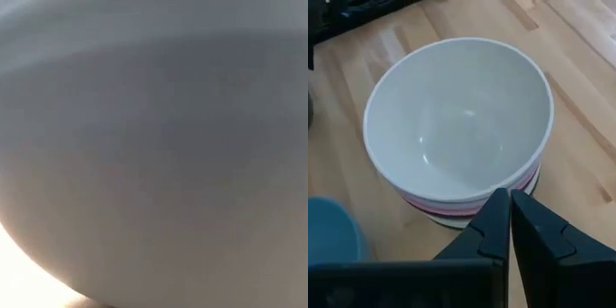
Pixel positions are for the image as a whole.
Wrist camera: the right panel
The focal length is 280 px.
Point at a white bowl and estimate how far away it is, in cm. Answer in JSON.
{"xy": [457, 120], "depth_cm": 27.7}
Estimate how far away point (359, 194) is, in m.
0.39
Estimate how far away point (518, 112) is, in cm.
25.1
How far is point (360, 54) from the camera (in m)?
0.52
